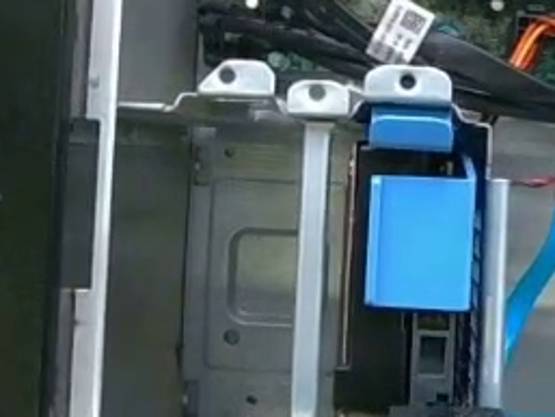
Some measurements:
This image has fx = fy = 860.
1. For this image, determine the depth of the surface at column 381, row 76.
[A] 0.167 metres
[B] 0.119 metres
A
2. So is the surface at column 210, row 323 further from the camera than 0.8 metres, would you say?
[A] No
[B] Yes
A
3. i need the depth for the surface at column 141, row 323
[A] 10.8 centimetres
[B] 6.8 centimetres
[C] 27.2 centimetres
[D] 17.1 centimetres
C
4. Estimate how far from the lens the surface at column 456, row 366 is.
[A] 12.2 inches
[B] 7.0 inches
B
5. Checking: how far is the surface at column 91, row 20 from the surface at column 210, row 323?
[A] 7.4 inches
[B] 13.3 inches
A
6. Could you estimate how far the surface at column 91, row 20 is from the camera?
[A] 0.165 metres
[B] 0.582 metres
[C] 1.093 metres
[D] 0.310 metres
A
